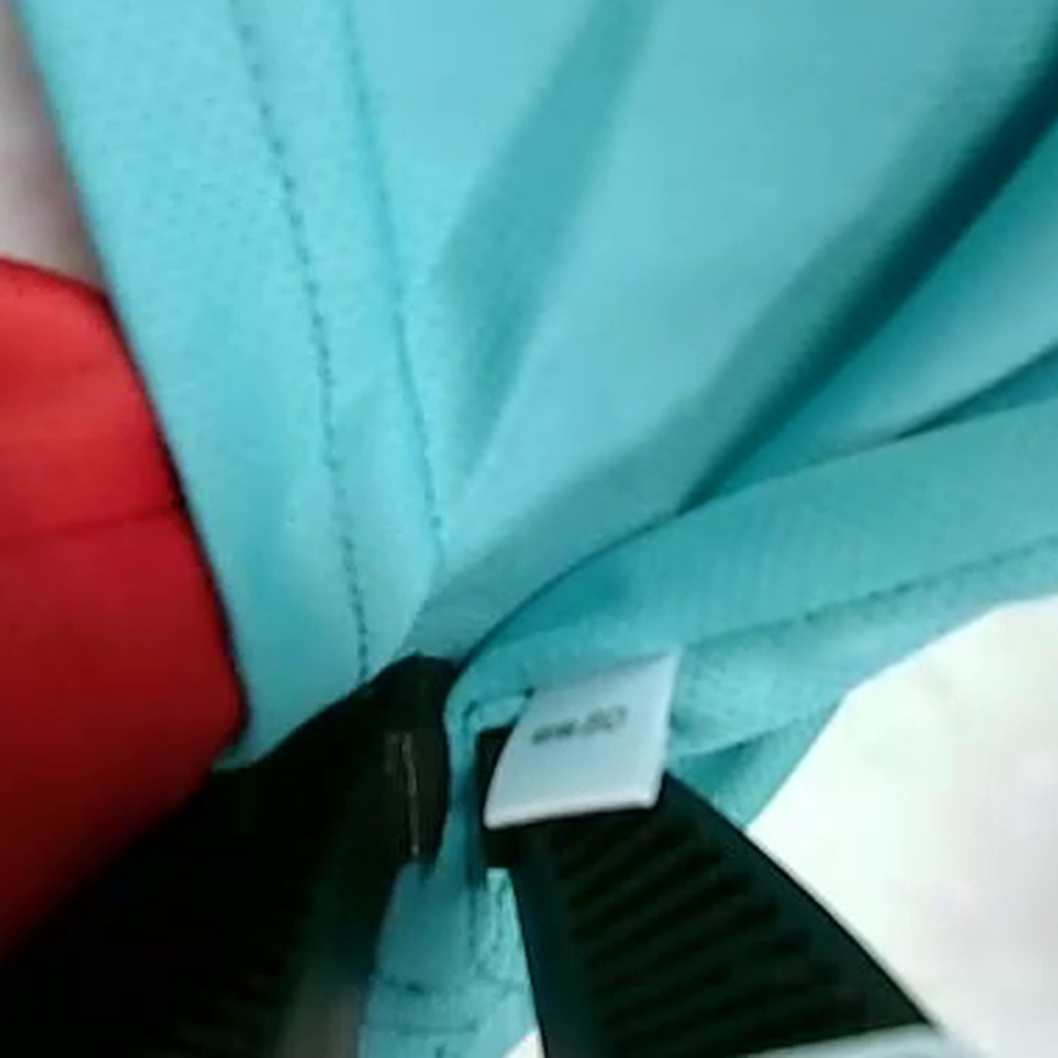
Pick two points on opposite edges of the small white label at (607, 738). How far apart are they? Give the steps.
True size ≈ 1.6 cm
Endpoints: (498, 756), (669, 729)
Size in the image = √((669 - 498)² + (756 - 729)²) = 173 px
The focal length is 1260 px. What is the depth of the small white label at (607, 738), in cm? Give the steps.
Depth = focal length × true size / size in the image = 1260 × 1.6 / 173 = 11.7 cm
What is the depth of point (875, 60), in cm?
10.5
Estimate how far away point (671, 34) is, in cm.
10.3
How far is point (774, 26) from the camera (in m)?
0.104
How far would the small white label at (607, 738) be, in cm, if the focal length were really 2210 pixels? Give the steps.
Depth = focal length × true size / size in the image = 2210 × 1.6 / 173 = 20.4 cm
